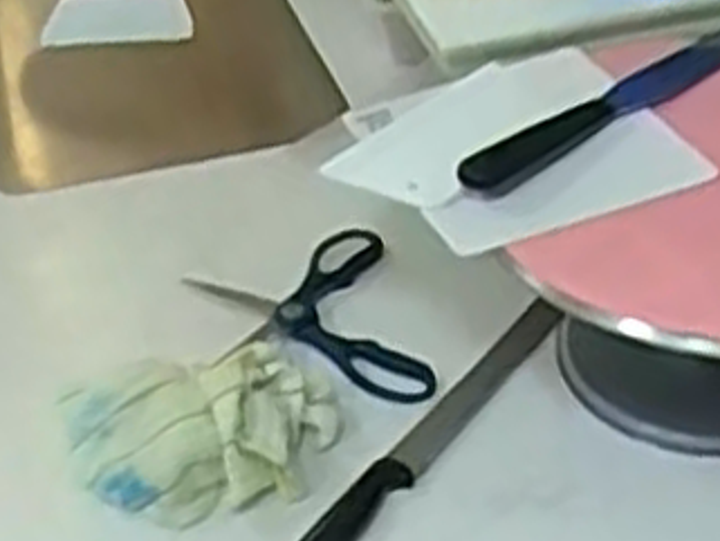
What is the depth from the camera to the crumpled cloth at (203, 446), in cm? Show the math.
Edges: (71, 469), (339, 402)
Real span across the line of sight: about 16.8 cm
Apparent span = sqrt((339 - 71)^2 + (469 - 402)^2) = 276 px
Focal length: about 1420 px
Depth = focal length * real span / apparent span = 1420 * 16.8 / 276 = 86.4 cm
